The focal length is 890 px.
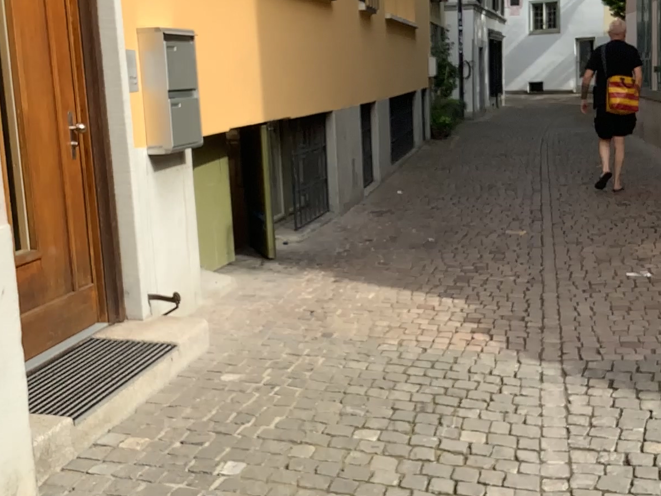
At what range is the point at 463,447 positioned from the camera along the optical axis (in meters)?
3.51

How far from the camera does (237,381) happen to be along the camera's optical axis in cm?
416

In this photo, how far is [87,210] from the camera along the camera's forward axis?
4.44 meters

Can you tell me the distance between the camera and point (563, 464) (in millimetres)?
3341

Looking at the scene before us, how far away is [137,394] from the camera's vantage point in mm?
3888

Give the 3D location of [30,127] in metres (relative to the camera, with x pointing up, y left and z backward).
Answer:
(0.54, 1.35, -4.02)

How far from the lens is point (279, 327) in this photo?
494 centimetres

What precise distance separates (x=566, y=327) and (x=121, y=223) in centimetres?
247

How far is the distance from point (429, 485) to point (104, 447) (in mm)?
1239

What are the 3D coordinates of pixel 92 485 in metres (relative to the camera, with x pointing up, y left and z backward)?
(-0.83, 0.83, -3.16)

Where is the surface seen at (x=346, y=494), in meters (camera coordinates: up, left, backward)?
(-0.86, -0.06, -3.15)

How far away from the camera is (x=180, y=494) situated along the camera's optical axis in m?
3.13

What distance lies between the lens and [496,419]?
3.78 meters

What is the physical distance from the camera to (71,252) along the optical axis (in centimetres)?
434
